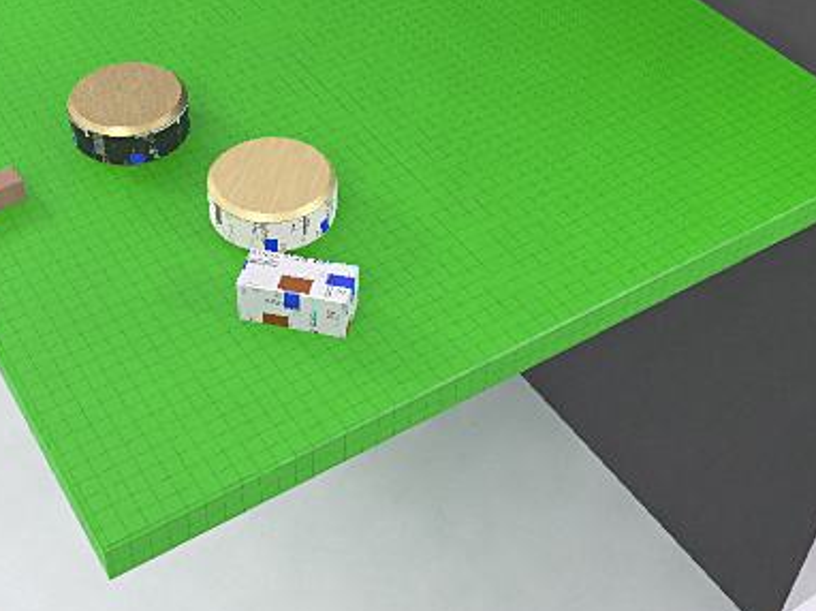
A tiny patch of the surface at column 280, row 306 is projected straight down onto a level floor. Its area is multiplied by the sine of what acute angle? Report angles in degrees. approximately 0 deg
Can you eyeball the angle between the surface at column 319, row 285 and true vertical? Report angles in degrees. approximately 89 deg
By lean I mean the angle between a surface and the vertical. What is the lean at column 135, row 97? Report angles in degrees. approximately 90 deg
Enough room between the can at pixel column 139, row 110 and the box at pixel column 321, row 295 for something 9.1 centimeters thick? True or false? true
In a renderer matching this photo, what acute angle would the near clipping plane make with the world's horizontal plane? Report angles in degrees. approximately 43 deg
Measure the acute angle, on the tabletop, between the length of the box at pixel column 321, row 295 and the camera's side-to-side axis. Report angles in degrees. approximately 11 deg
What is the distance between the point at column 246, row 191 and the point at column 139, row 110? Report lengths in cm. approximately 11.6 centimeters
